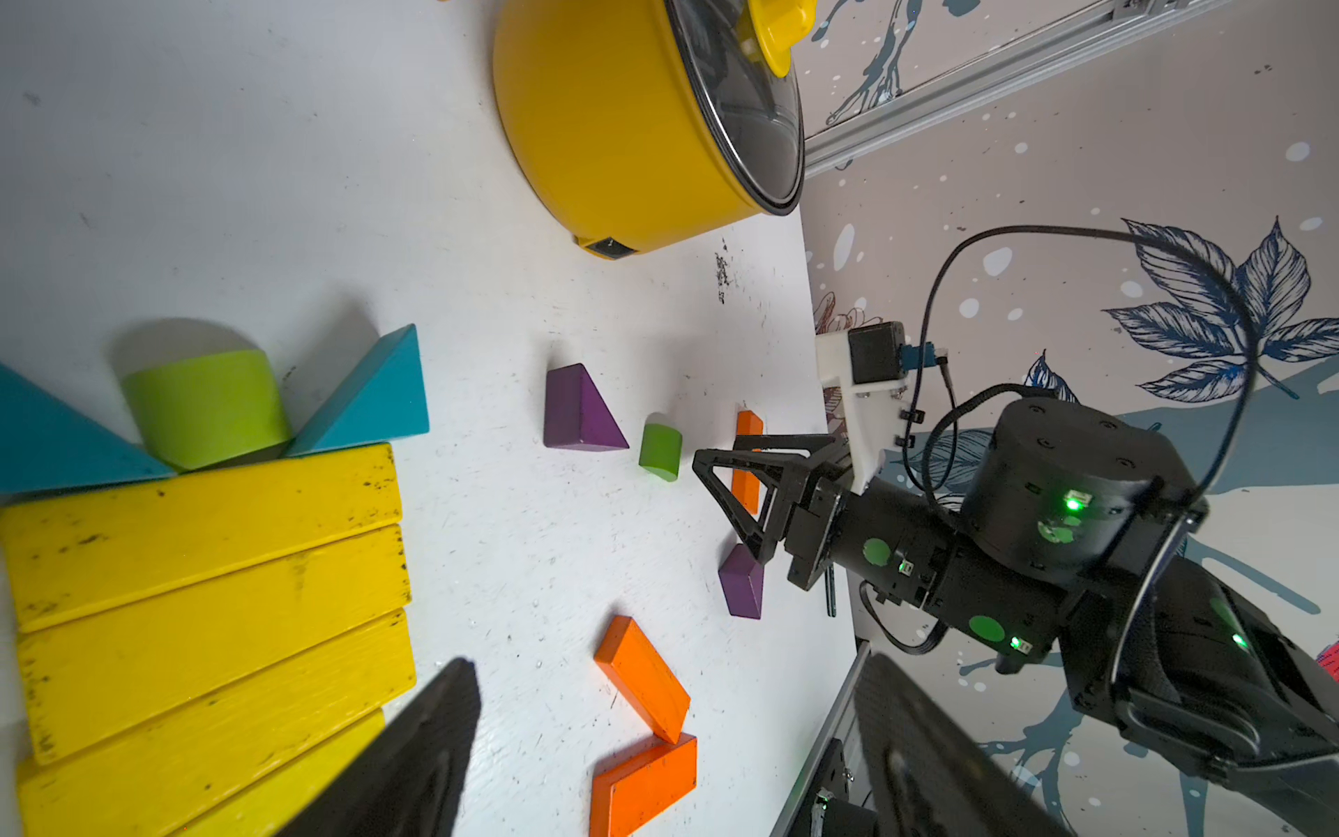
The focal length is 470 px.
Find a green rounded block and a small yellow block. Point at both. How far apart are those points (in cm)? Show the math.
Green rounded block: at (206, 405), depth ≈ 14.1 cm
Small yellow block: at (141, 782), depth ≈ 12.4 cm
Offset across the image ≈ 9.4 cm
Depth offset = 14.1 - 12.4 = 1.7 cm
Distance = √(offset across the image² + depth offset²) = √(9.4² + 1.7²) = 9.6 cm
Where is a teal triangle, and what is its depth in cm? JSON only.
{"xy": [374, 411], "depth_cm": 16.7}
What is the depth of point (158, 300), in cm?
14.7
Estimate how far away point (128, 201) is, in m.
0.144
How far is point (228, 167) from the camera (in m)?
0.165
